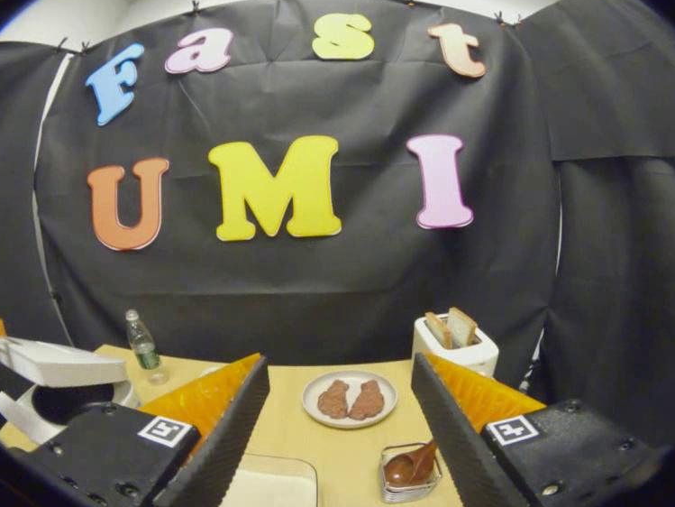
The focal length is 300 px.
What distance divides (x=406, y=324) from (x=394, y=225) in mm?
339

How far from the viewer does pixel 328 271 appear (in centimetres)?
81.3

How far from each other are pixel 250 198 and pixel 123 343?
2.314 ft

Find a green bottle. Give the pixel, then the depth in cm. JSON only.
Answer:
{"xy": [142, 345], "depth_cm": 52.5}

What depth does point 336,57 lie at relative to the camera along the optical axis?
27.75 inches

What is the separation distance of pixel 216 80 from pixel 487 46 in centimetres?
99.7

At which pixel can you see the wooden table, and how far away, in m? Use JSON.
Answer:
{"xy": [341, 448], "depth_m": 0.411}

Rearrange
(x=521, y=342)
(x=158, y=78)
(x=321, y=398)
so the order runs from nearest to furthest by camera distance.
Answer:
(x=321, y=398) < (x=158, y=78) < (x=521, y=342)

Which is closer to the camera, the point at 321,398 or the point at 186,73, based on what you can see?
the point at 321,398

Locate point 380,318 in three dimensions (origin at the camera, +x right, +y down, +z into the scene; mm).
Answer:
(129, 221, 840)

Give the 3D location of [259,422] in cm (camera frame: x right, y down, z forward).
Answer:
(-15.6, 39.3, 48.3)

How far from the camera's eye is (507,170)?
0.79 meters

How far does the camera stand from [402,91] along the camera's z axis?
74.0cm

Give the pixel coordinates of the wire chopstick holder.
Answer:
(407, 492)

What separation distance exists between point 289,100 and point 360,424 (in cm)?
92.0

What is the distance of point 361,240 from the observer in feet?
2.65

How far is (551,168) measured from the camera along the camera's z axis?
78.2 centimetres

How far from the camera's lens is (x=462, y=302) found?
0.84 meters

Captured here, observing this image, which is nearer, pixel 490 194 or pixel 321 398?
pixel 321 398

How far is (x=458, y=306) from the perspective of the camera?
0.84 m
